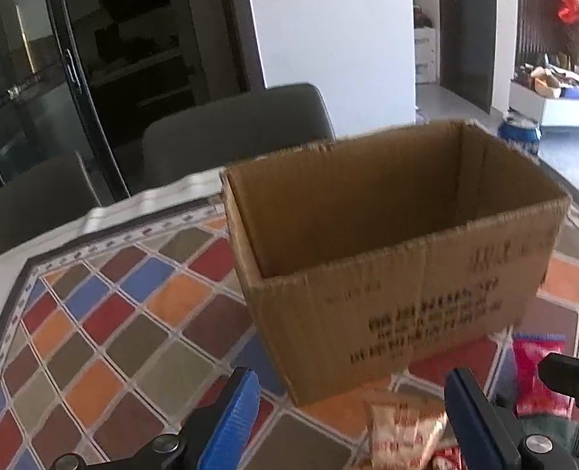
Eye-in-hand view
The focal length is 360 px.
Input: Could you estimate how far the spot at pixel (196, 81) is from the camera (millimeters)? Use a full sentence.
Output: The distance from the camera to the spot at pixel (196, 81) is 1498 mm.
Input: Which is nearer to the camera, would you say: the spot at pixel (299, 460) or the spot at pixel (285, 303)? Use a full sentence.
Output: Measured from the camera, the closer of the spot at pixel (299, 460) and the spot at pixel (285, 303) is the spot at pixel (285, 303).
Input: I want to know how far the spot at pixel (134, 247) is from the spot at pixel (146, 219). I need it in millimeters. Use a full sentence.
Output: A straight line from the spot at pixel (134, 247) to the spot at pixel (146, 219) would be 76 mm long.
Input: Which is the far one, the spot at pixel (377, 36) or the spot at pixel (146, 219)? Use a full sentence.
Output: Comparing how far the spot at pixel (377, 36) and the spot at pixel (146, 219) are from the camera, the farther is the spot at pixel (377, 36).
